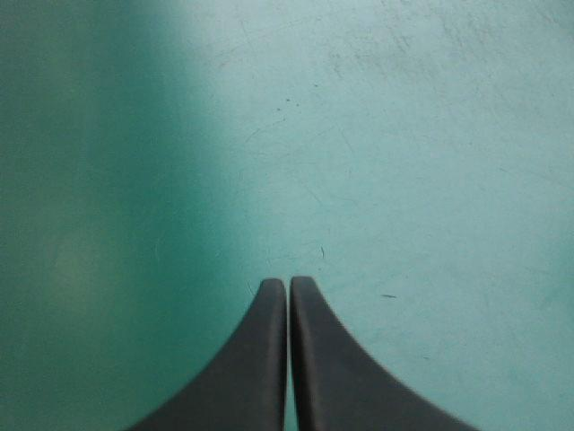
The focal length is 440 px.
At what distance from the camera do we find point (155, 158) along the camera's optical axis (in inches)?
13.94

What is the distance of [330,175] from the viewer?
33.5 centimetres

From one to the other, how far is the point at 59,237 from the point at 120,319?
82 mm

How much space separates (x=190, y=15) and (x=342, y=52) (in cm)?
16.5

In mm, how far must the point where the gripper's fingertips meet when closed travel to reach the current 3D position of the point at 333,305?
167

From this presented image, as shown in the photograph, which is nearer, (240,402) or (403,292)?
(240,402)

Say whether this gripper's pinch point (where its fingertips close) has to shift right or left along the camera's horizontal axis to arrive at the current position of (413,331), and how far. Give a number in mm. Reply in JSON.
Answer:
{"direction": "right", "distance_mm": 77}

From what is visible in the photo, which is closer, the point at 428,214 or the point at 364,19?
the point at 428,214

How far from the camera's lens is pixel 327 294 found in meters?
0.284

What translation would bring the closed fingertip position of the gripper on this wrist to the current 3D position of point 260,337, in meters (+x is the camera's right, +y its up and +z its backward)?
(-0.006, 0.004, 0.034)

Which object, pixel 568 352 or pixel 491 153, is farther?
pixel 491 153

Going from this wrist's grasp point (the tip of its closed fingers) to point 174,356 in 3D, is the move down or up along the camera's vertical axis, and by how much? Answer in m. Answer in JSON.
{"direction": "down", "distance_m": 0.066}

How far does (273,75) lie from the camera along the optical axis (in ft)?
1.314

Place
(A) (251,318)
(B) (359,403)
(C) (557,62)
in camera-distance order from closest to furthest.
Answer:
1. (B) (359,403)
2. (A) (251,318)
3. (C) (557,62)

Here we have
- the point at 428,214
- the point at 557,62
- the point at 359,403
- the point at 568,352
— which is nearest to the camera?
the point at 359,403

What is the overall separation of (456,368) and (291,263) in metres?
0.115

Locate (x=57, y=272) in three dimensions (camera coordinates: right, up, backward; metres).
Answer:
(-0.152, -0.053, -0.303)

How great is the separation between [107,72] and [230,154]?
160 millimetres

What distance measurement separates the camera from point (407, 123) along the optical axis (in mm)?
359

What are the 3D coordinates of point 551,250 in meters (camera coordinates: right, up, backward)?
(0.174, -0.038, -0.292)

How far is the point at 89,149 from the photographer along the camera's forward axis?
363 mm

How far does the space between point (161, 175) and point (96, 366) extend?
0.141 metres

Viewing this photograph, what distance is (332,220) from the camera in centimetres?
31.3

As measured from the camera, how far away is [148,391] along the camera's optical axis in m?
0.258

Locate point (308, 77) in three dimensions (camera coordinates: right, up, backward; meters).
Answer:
(0.022, 0.103, -0.396)

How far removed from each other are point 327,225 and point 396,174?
68mm

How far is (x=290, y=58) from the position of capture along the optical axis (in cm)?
41.3
